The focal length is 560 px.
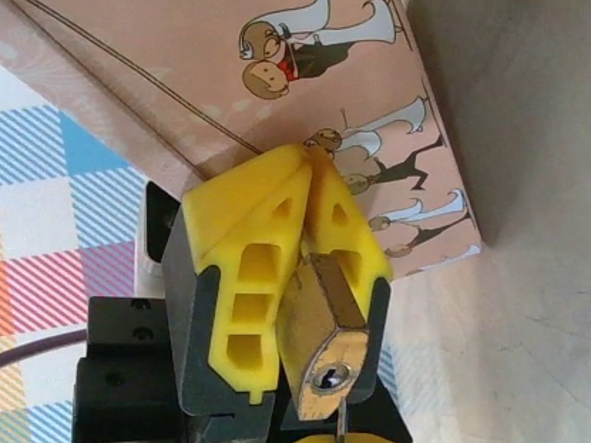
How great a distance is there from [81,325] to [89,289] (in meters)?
0.043

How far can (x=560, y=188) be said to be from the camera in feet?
0.598

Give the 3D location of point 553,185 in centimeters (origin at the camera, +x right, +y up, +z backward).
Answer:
(8.8, 1.2, -18.6)

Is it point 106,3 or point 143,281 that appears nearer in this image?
point 106,3

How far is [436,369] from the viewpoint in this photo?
15.55 inches

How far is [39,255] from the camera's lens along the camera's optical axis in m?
0.676

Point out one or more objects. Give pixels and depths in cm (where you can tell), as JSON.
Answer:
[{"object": "key", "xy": [342, 425]}, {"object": "padlock", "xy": [336, 339], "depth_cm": 11.5}]

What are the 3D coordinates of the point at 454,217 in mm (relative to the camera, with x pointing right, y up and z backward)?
(63, 2, -216)

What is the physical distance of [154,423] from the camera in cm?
16.6

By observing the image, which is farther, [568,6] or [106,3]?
[568,6]

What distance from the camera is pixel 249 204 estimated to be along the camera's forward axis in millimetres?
138

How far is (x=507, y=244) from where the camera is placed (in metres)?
0.234

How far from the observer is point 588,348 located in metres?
0.177

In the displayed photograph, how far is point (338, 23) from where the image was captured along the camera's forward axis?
13.4 cm

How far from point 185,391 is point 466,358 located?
0.223m

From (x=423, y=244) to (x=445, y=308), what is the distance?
13.5cm

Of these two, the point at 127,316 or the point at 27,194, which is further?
the point at 27,194

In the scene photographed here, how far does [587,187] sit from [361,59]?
0.082 meters
